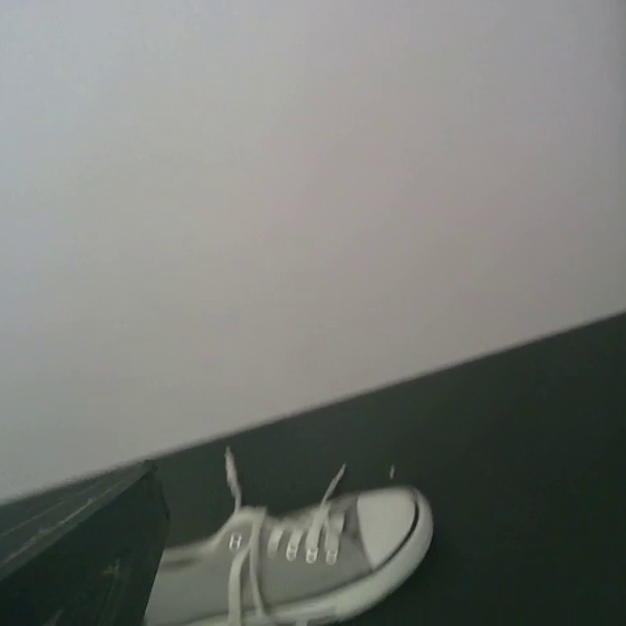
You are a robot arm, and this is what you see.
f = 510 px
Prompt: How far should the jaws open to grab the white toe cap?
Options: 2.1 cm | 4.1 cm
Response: 4.1 cm

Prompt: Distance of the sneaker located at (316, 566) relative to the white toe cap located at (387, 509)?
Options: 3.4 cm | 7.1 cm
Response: 7.1 cm

